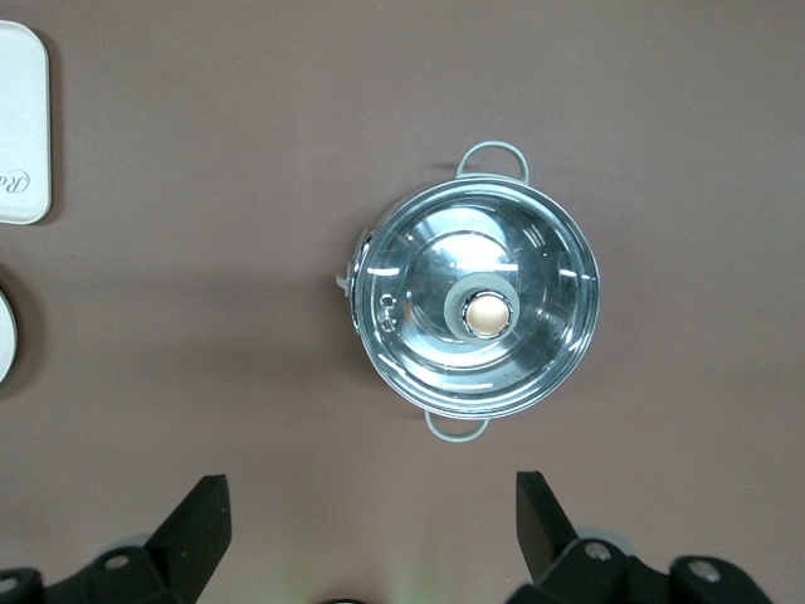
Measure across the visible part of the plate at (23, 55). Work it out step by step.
Real span: about 21.7 cm
Opposite edges: (25, 27), (25, 223)
Apparent span = 223 - 27 = 196 px
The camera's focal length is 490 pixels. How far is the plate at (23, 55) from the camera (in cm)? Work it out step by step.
Distance = focal length * real span / apparent span = 490 * 21.7 / 196 = 54.2 cm
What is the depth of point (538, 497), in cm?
12.9
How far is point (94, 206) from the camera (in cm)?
57.8
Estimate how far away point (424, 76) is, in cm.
56.1
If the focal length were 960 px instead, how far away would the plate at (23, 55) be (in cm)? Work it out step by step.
Distance = focal length * real span / apparent span = 960 * 21.7 / 196 = 106.3 cm
